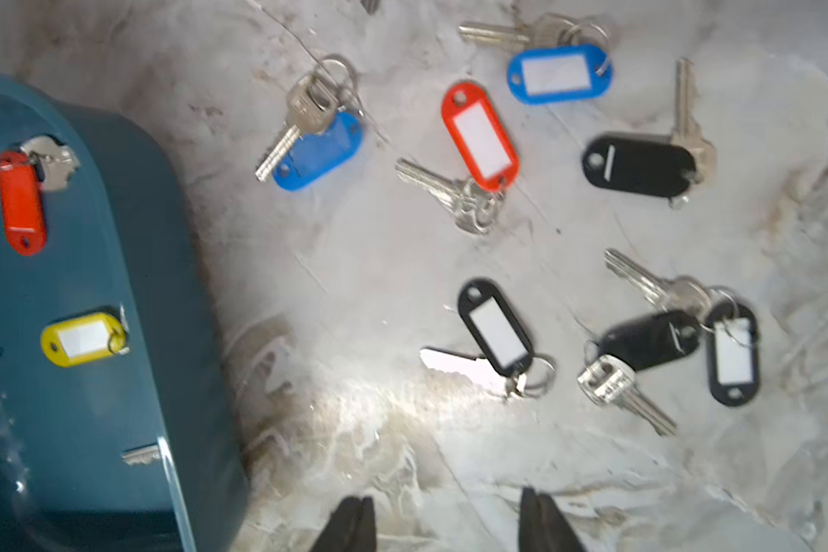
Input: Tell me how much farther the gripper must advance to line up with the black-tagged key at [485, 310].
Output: 13.6cm
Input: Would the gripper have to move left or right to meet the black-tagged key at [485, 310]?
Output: Right
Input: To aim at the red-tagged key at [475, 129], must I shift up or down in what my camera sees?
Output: Up
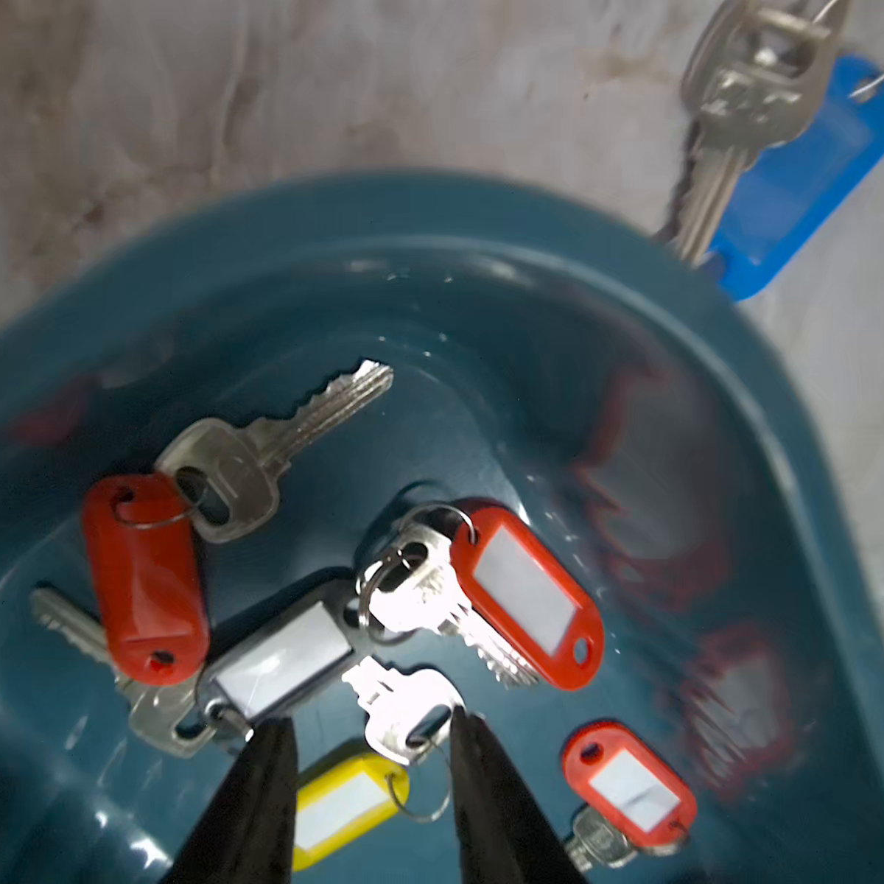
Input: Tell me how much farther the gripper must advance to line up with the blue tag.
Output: 4.9cm
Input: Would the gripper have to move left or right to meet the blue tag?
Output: Right
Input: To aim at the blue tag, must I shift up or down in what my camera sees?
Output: Up
